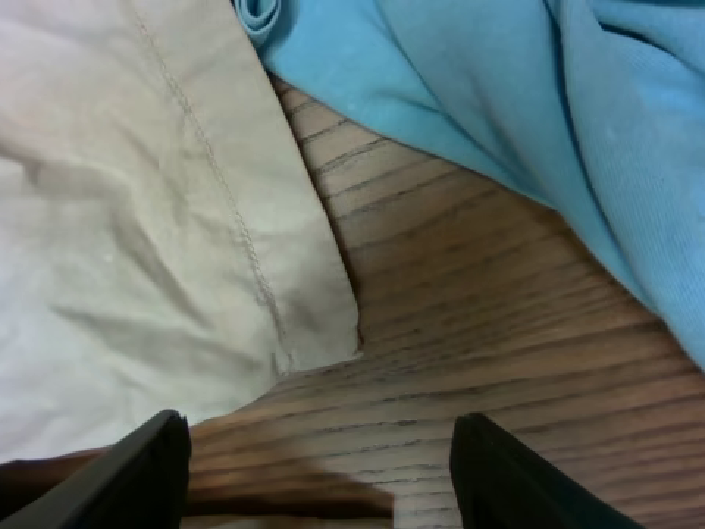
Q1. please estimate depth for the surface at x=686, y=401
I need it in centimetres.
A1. 16.0 cm.

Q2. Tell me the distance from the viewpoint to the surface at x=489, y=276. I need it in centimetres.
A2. 16.0 cm.

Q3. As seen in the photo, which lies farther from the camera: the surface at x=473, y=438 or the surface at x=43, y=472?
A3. The surface at x=43, y=472.

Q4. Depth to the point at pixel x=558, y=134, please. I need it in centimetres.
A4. 12.7 cm.

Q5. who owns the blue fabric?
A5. Can't tell from a photo

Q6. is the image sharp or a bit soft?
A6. A bit soft, but readable

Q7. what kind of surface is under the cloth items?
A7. They're lying on a brown surface with a wood grain pattern.

